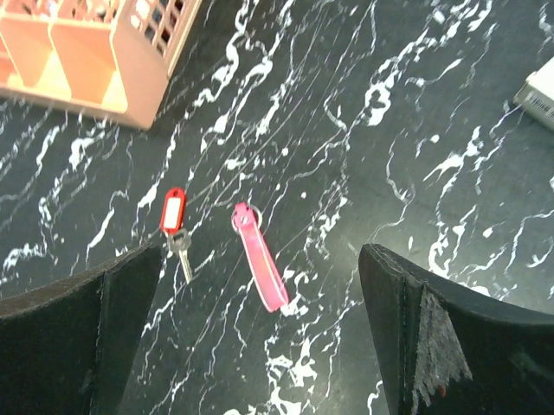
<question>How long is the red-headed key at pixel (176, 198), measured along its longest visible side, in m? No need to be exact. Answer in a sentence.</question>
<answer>The real-world length of the red-headed key at pixel (176, 198) comes to approximately 0.05 meters.</answer>
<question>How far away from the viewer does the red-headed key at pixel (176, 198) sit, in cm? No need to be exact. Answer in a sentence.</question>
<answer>The range from the camera to the red-headed key at pixel (176, 198) is 35 centimeters.</answer>
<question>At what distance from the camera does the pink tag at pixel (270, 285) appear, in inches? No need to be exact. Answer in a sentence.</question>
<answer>The range from the camera to the pink tag at pixel (270, 285) is 12 inches.</answer>
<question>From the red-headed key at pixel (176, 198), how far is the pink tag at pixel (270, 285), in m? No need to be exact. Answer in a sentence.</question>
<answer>The pink tag at pixel (270, 285) lies at a distance from the red-headed key at pixel (176, 198) of about 0.14 meters.</answer>
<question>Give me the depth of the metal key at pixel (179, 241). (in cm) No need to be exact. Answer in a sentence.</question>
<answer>The metal key at pixel (179, 241) appears at a camera distance of 34 centimeters.</answer>
